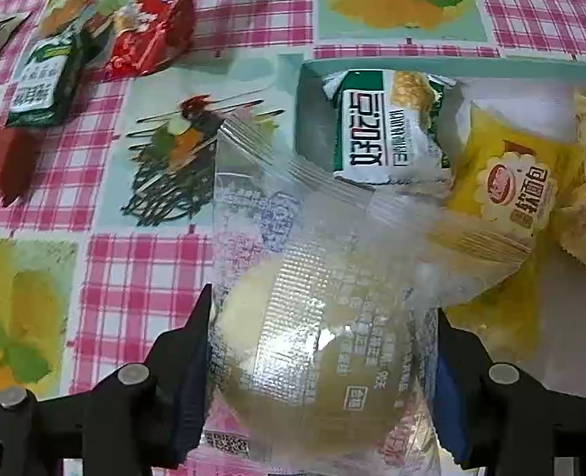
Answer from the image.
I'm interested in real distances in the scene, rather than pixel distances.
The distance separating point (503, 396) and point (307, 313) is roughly 4.3 centimetres.
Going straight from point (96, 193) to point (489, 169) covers 20.6 centimetres.
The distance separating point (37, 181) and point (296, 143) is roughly 17.2 centimetres.
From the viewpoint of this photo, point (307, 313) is 8.5 centimetres away.
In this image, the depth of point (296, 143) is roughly 18.8 centimetres.
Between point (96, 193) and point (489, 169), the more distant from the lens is point (96, 193).
